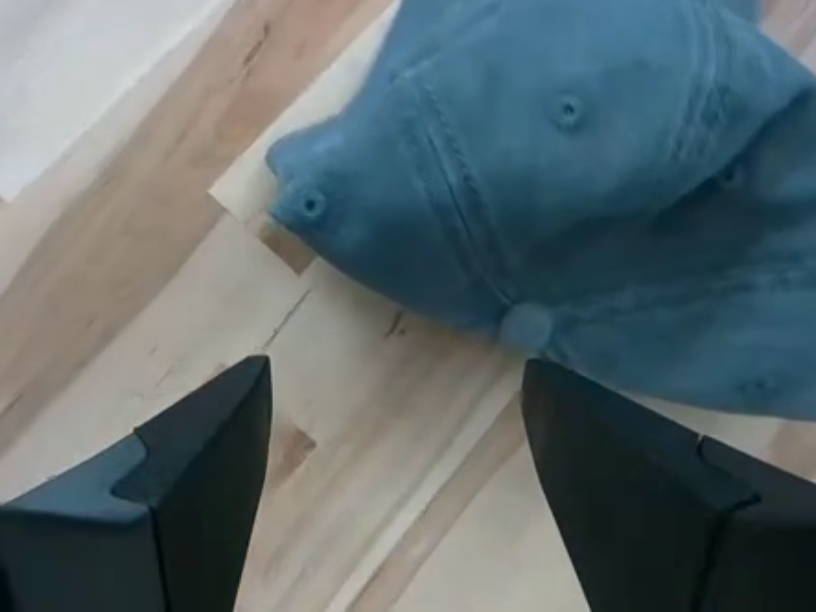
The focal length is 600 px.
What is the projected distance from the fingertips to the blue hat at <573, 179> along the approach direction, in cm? Approximately 7.6 centimetres.
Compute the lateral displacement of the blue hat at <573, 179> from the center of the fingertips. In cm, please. Right by 5.3 centimetres.
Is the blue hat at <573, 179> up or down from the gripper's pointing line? Up.
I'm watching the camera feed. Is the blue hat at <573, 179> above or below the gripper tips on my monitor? Above.
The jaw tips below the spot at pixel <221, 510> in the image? No.
